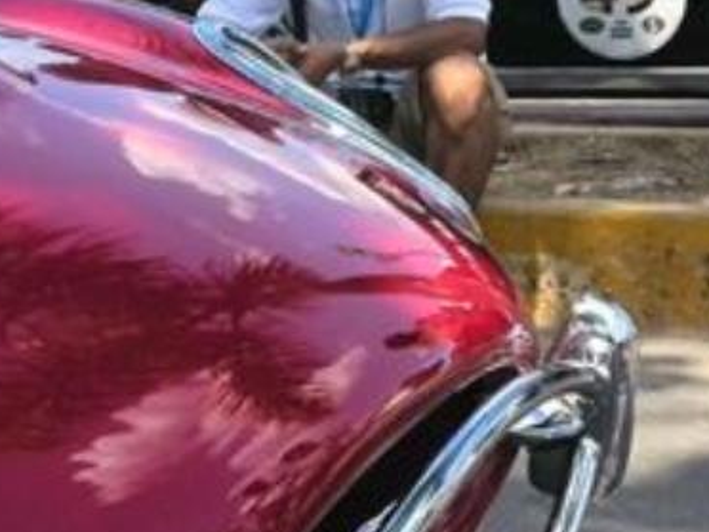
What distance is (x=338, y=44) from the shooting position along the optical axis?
3.95m

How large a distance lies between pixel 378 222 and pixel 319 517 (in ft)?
1.47

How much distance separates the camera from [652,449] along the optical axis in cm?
351

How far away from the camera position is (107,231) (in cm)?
158

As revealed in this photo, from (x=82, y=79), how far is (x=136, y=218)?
1.29 feet

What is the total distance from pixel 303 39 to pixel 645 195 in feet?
3.88

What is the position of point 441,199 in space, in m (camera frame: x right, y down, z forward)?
(0.09, -0.07, 2.20)

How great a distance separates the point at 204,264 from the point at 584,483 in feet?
1.68

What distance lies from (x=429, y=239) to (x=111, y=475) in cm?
65

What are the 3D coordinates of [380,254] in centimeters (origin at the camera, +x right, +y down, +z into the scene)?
(2, -1, 183)

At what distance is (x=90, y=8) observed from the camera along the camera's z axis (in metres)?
2.55

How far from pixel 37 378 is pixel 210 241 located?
0.30 metres

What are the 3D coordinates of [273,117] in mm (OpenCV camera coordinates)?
(-89, -163, 2173)

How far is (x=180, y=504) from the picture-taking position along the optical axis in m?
1.41

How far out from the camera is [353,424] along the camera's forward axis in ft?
5.23

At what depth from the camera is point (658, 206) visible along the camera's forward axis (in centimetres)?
445

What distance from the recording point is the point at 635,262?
436cm

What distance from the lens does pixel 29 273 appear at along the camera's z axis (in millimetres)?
1483
